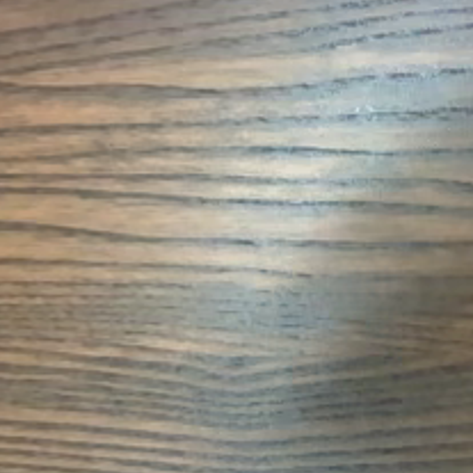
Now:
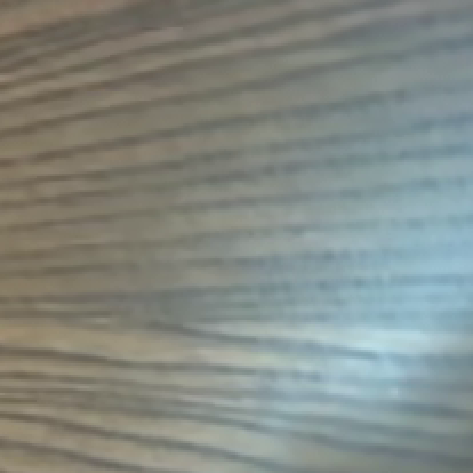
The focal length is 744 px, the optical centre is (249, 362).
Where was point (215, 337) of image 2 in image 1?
[32, 90]
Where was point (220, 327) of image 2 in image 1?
[37, 78]
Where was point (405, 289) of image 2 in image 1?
[247, 6]
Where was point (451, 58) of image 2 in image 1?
out of view
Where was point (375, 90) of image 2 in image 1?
out of view
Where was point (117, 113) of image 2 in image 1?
out of view
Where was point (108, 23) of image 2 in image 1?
out of view
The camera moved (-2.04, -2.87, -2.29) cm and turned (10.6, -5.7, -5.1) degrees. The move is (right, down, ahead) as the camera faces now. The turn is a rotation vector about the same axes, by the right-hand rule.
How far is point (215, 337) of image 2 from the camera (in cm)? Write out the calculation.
In image 1: (32, 90)
Lens distortion: small
Without the rotation = (32, 90) rotated by (-10.6, 5.7, 5.1) degrees = (136, 228)
Parallax in y = 228 - 337 = -109 px
Pixels from centre = 228 - 362 = -134 px
Depth = (focal length × move down - pixels from centre × move ahead) / parallax = (744 × (-2.87) - (-134) × (-2.29)) / (-109) = (-2135.28 - 306.86) / (-109) = -2442.14 / (-109) = 22.4 cm
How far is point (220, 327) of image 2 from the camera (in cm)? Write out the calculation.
In image 1: (37, 78)
Lens distortion: small
Without the rotation = (37, 78) rotated by (-10.6, 5.7, 5.1) degrees = (142, 218)
Parallax in y = 218 - 327 = -109 px
Pixels from centre = 218 - 362 = -144 px
Depth = (focal length × move down - pixels from centre × move ahead) / parallax = (744 × (-2.87) - (-144) × (-2.29)) / (-109) = (-2135.28 - 329.76) / (-109) = -2465.04 / (-109) = 22.6 cm
